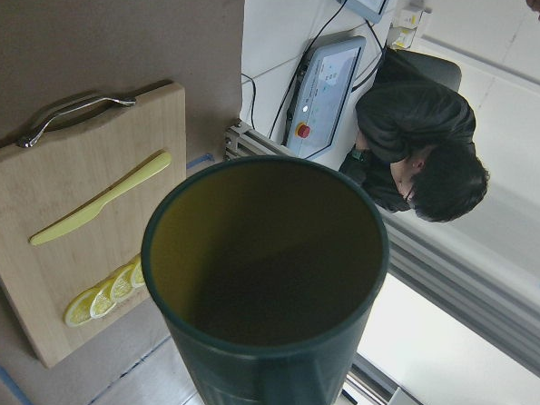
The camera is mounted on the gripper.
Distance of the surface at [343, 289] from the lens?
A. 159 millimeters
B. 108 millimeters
A
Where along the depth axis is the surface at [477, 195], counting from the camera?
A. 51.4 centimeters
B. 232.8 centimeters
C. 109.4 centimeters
C
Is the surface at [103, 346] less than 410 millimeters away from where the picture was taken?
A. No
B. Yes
A
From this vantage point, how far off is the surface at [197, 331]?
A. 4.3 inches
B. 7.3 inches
A
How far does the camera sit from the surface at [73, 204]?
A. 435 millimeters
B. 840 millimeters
A
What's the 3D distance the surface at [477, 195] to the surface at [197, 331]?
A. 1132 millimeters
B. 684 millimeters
A
